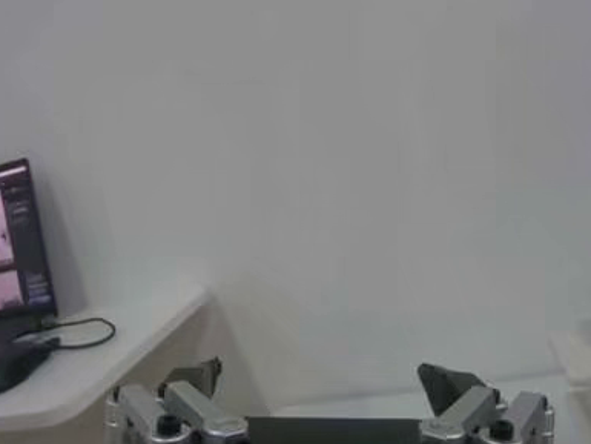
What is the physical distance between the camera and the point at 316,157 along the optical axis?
2.376 feet

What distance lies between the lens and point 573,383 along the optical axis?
1.071ft

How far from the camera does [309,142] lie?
2.375 ft

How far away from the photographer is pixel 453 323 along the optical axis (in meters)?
0.71

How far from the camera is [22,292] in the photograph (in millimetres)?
806

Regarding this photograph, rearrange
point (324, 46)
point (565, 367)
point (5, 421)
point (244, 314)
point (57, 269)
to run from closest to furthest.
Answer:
point (565, 367)
point (5, 421)
point (324, 46)
point (244, 314)
point (57, 269)

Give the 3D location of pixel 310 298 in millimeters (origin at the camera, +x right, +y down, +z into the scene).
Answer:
(23, 115, 749)

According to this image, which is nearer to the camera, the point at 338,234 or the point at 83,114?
the point at 338,234

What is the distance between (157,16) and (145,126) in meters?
0.16

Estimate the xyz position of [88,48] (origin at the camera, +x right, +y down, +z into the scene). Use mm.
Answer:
(-315, -262, 786)

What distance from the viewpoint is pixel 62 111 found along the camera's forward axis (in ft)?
2.65

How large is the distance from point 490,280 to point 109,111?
2.016 ft

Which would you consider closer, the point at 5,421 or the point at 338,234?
the point at 5,421

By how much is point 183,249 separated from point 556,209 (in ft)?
1.75

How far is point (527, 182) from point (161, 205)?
0.53m

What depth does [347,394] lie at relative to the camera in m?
0.75

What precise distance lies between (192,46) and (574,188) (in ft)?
1.83

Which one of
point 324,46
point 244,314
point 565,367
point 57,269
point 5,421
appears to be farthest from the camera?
point 57,269

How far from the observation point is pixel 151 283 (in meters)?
0.81

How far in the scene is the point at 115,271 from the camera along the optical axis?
2.686 ft

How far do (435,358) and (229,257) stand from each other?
338 mm

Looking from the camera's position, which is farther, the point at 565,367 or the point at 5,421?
the point at 5,421

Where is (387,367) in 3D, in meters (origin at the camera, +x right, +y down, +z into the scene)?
(0.136, 0.215, 0.734)
